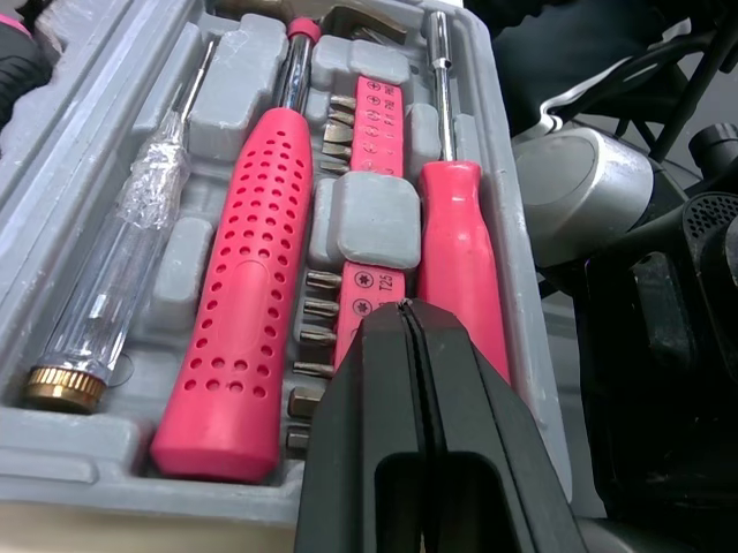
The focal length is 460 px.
- What's the camera's distance to the screwdriver at pixel column 460, row 252? I need it in inches. Digits only.
= 4.4
- what depth is pixel column 261, row 205 at
I need it in inches. Digits only.
= 4.2
- Give me the range from the camera to pixel column 423, row 383. I need it in inches. Digits only.
= 2.6
- Say which is nearer to the lens: pixel column 93, row 282 or pixel column 411, row 77.
= pixel column 93, row 282
- At what distance from the camera does pixel column 53, row 431 appear? I need it in inches. Digits only.
= 2.9
- depth from camera for pixel column 279, row 472
I need it in inches. Digits only.
= 3.4
- Roughly how far is the screwdriver at pixel column 460, row 252 from pixel column 93, row 282 in the actual scene? I need it in inches. Digits only.
= 3.2
